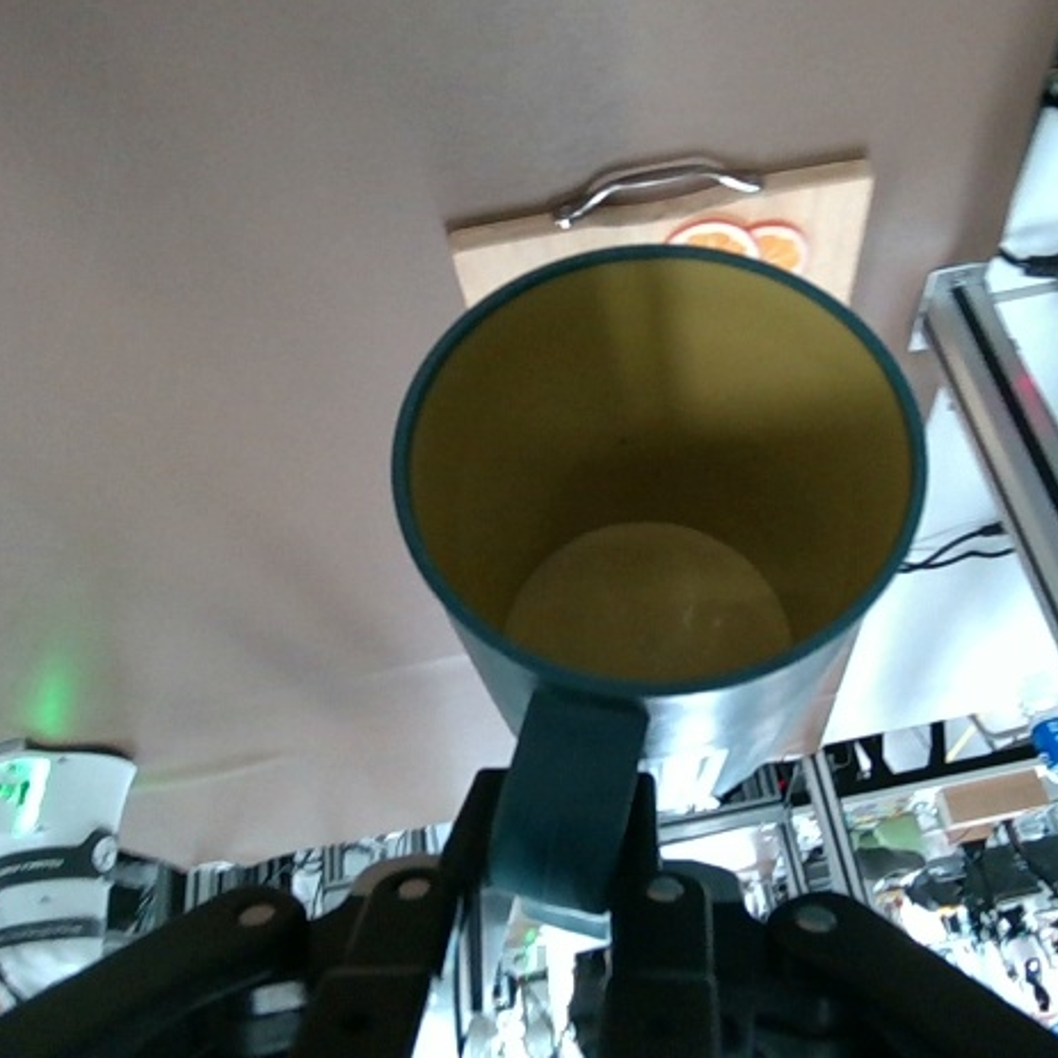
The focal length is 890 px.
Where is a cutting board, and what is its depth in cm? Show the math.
Position in the image: (821, 199)
Endpoints: (448, 235), (864, 230)
Size in the image = sqrt((864 - 448)^2 + (235 - 230)^2) = 416 px
True size ≈ 24.3 cm
Distance = focal length * true size / size in the image = 890 * 24.3 / 416 = 52.0 cm
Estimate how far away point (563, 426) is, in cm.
18.9
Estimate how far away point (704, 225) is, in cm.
49.5
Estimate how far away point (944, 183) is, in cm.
52.1
